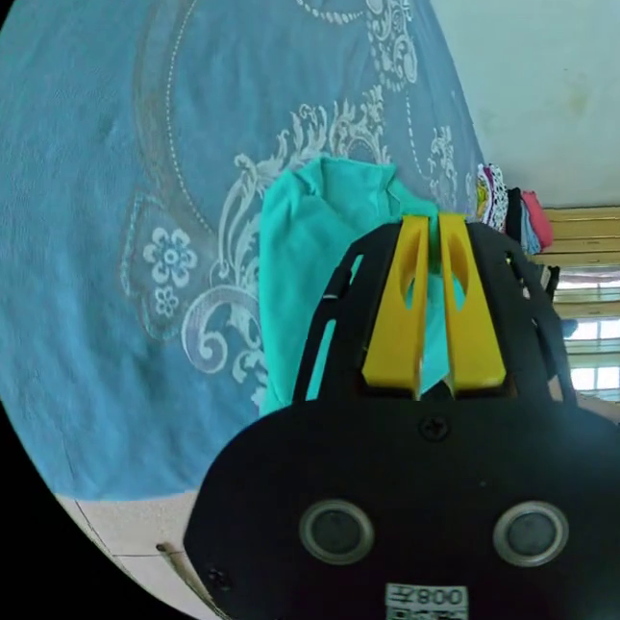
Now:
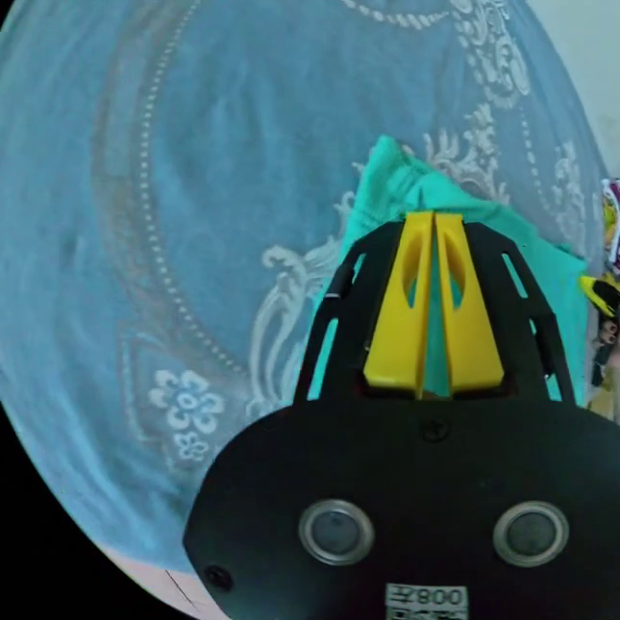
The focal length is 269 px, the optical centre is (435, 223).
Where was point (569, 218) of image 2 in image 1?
[441, 187]
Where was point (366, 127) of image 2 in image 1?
[299, 89]
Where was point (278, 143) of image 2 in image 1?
[249, 90]
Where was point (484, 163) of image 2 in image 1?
[373, 129]
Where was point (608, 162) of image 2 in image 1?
[484, 150]
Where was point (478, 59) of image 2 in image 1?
[378, 51]
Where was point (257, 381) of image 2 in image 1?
[221, 243]
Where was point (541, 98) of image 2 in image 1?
[426, 87]
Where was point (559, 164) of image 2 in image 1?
[435, 142]
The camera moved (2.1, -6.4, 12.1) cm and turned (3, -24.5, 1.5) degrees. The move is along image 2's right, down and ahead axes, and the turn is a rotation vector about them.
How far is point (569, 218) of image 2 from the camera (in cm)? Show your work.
Match in image 1: (441, 187)
Lens distortion: too large to triangulate
Depth by eye: about 64.2 cm
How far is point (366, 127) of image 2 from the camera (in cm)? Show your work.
Match in image 1: (299, 89)
Lens distortion: too large to triangulate
Depth by eye: about 21.2 cm
